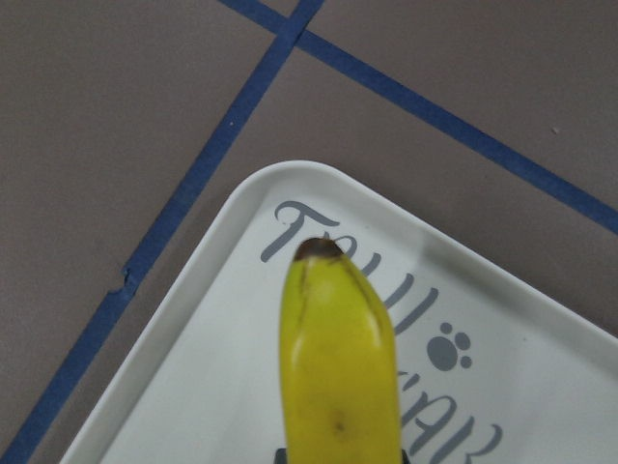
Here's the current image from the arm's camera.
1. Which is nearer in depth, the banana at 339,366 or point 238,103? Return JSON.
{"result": "banana at 339,366"}
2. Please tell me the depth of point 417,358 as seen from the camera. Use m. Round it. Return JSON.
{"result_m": 0.19}
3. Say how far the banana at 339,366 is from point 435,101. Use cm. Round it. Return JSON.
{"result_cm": 13}
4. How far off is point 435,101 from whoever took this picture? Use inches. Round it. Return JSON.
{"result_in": 8}
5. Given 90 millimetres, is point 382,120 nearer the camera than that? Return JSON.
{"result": false}
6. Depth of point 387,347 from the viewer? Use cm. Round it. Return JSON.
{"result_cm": 13}
